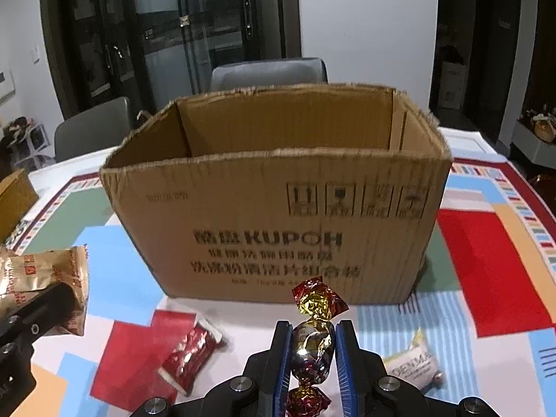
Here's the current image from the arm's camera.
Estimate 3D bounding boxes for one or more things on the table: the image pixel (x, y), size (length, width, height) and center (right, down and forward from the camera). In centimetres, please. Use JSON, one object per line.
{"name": "red candy packet", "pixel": [180, 369], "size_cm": [6.3, 3.5, 1.8], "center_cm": [-7.4, 11.6, 20.4]}

